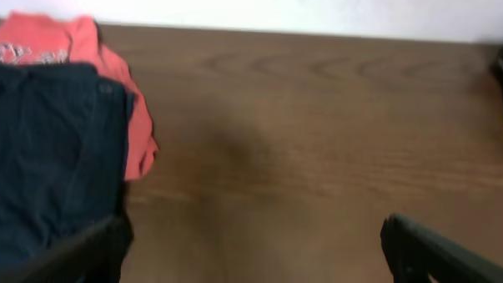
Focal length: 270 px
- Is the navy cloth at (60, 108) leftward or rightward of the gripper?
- Pretty sure it's left.
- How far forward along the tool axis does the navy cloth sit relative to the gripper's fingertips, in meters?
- Looks like 0.246 m.
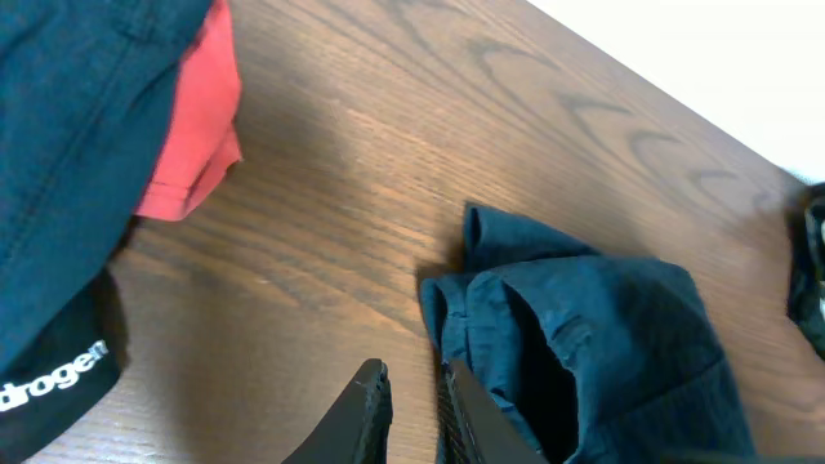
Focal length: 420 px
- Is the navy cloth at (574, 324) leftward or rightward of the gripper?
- Pretty sure it's right.
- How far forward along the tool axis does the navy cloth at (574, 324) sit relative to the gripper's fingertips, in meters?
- Looks like 0.134 m.
